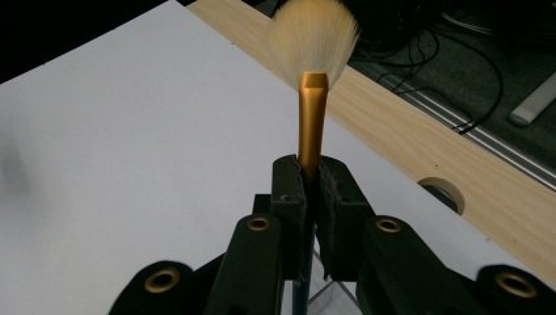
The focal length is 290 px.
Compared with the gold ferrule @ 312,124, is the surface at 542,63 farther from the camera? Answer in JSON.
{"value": true}

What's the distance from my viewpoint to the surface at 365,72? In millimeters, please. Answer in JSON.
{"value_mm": 1389}

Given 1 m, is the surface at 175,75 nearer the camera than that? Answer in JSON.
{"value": true}

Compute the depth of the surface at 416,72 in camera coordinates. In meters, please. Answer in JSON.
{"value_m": 1.346}

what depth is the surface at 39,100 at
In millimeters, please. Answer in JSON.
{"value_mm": 426}

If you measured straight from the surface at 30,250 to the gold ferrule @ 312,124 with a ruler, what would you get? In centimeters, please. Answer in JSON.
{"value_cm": 35.4}

